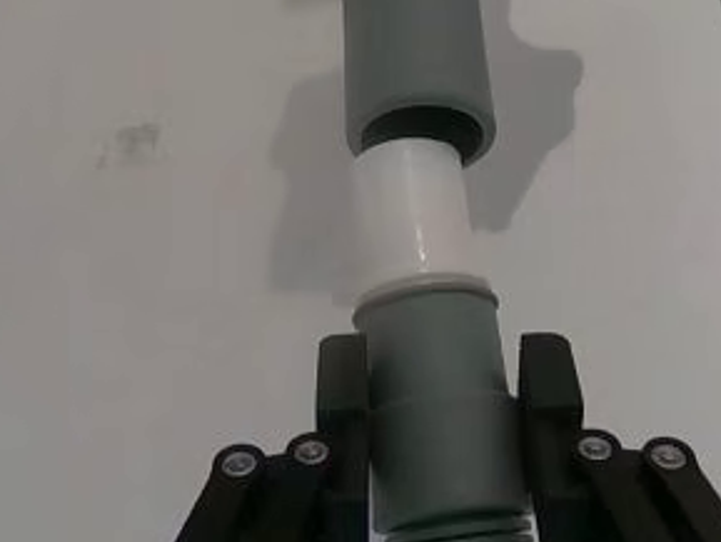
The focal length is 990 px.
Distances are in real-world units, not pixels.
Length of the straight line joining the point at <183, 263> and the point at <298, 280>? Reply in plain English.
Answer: The vector from the point at <183, 263> to the point at <298, 280> has a length of 4 cm.
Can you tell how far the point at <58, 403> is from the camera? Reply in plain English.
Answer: The point at <58, 403> has a depth from the camera of 32 cm.
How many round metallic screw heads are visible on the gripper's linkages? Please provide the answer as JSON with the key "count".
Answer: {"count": 4}
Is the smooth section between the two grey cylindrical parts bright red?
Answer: No, it is white.
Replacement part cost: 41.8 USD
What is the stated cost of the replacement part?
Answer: 41.8 USD
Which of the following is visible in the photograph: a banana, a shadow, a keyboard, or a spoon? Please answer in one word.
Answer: Shadow
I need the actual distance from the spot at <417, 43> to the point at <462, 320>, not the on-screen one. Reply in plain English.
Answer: The distance of the spot at <417, 43> from the point at <462, 320> is about 5 cm.
